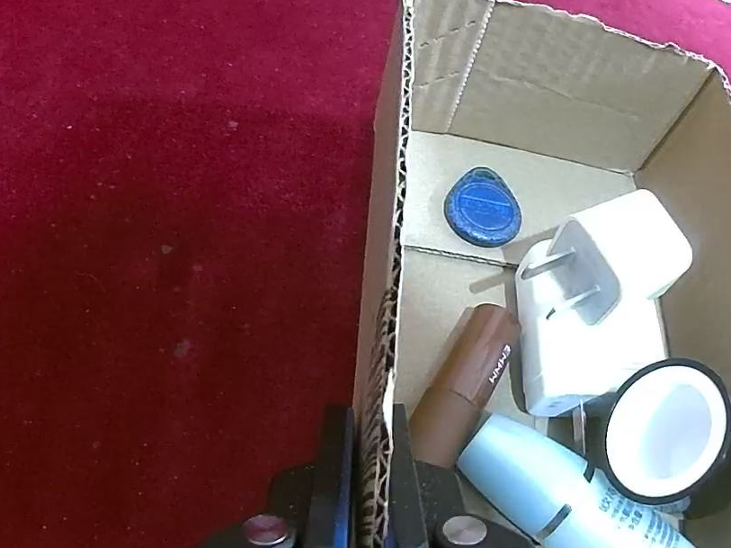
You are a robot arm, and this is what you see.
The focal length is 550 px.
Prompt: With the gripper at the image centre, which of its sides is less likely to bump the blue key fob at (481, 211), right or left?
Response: left

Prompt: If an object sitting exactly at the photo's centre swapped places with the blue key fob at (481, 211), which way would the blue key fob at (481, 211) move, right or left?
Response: left

